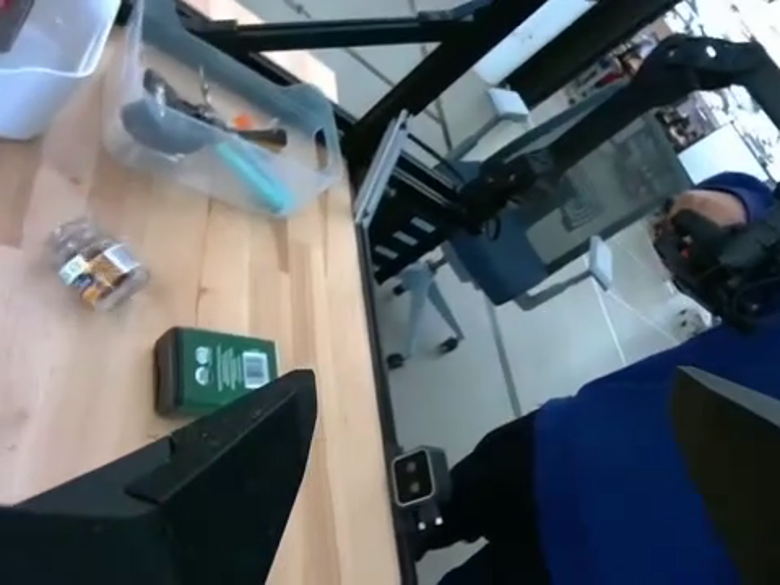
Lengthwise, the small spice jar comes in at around 6.7 cm.
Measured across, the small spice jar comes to 4.4 cm.
